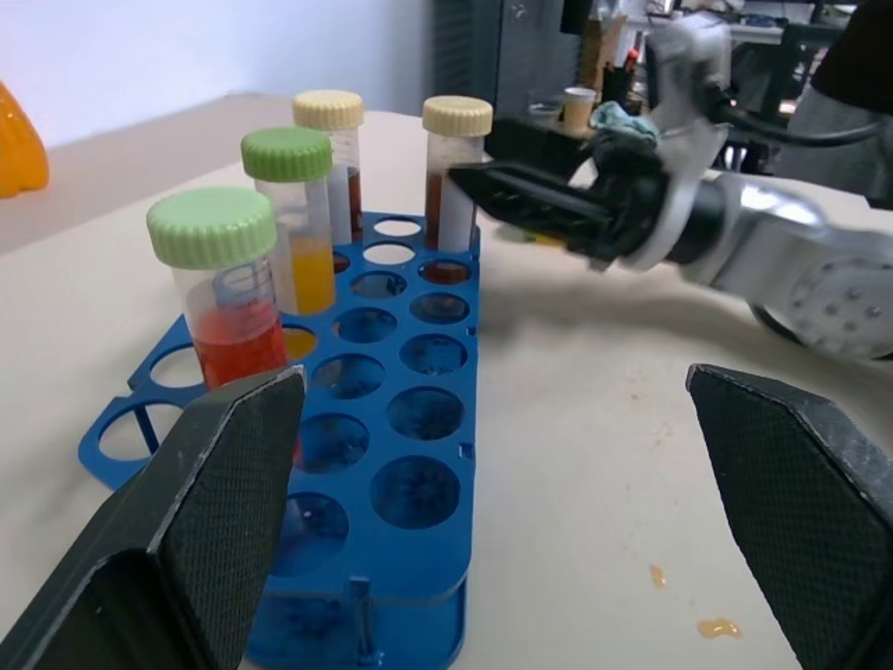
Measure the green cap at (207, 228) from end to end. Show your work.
Real span: about 3.3 cm
Endpoints: (152, 240), (272, 216)
Span in pixels = sqrt((272 - 152)^2 + (240 - 216)^2) = 122 px
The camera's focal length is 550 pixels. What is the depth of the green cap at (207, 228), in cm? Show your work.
Distance from the camera = focal length * real span / span in pixels = 550 * 3.3 / 122 = 14.9 cm
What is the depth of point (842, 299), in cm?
26.3
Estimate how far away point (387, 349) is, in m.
0.226
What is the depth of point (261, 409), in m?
0.081
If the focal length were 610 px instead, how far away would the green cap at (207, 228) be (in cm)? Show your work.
Distance from the camera = focal length * real span / span in pixels = 610 * 3.3 / 122 = 16.5 cm
